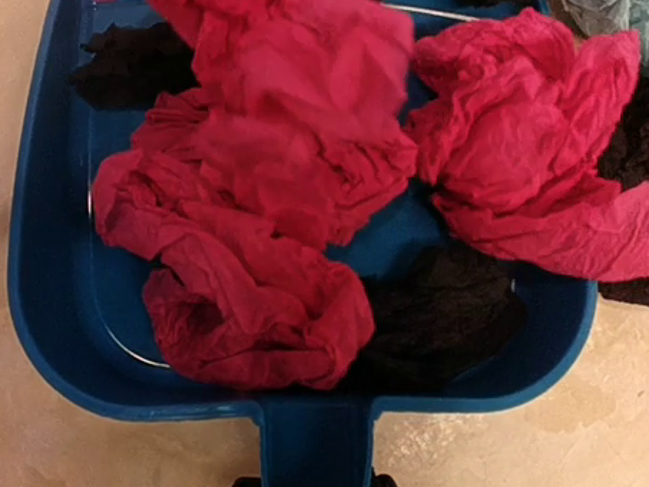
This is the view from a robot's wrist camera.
Between point [641, 408] and point [500, 175], the one lying at greater depth is point [641, 408].
The camera sees point [313, 73] at a depth of 81 mm.
Relative to the camera, point [576, 16] sits at a depth of 116 mm.
Point [383, 126] lies at roughly 84 mm from the camera.
Point [348, 410] sits 82 mm from the camera.
Point [113, 365] and point [576, 16] sit about 142 mm from each other.
The camera sees point [113, 365] at a depth of 95 mm.
